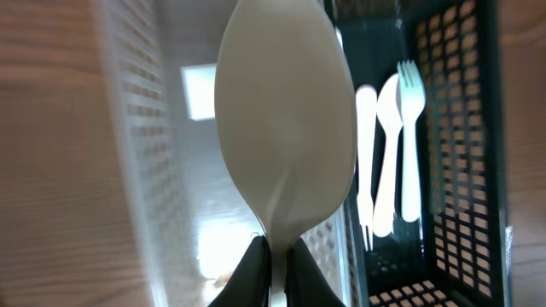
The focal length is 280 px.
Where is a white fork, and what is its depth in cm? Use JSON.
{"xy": [412, 89], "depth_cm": 25.2}
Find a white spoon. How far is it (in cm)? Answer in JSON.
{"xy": [389, 118], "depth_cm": 26.2}
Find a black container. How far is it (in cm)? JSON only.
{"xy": [437, 265], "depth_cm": 28.1}
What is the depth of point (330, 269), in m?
0.193
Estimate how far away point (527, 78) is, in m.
0.300
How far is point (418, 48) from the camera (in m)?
0.246
